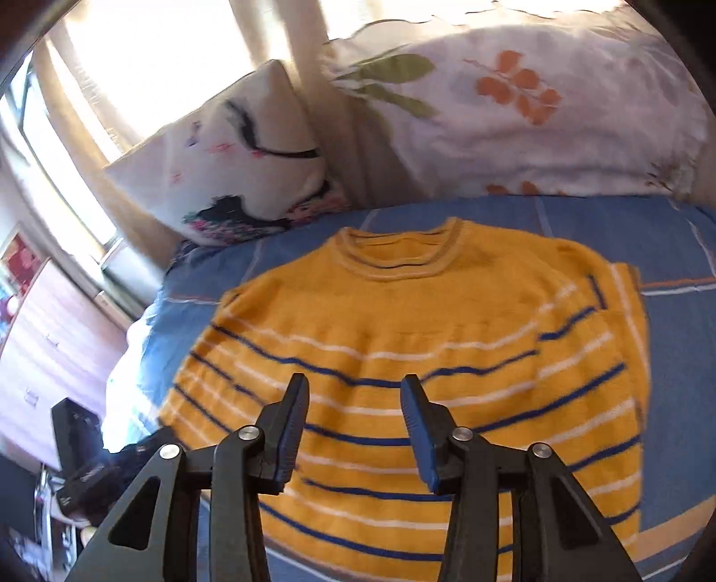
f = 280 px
Q: Please estimate how far the surface at 475,407 lies from the small yellow knit sweater at 403,323.
A: The surface at 475,407 and the small yellow knit sweater at 403,323 are 0.083 meters apart.
Q: Would you say the small yellow knit sweater at 403,323 is behind the surface at 265,299, depth-wise, from the camera's view?
A: Nope.
Q: Find the depth of the surface at 270,355.
A: As far as I can tell, the surface at 270,355 is 0.228 meters from the camera.
Q: What's the depth of the surface at 391,514 in this frame?
A: The surface at 391,514 has a depth from the camera of 0.123 meters.
Q: Could you estimate how much farther the surface at 220,103 is from the camera than the surface at 475,407?
A: The front-to-back separation from the surface at 475,407 back to the surface at 220,103 is 0.061 meters.
Q: Does the surface at 377,470 lie beyond 0.1 meters of the camera?
A: Yep.
Q: The surface at 457,96 is how far from the camera?
A: The camera sees the surface at 457,96 at a depth of 0.190 meters.
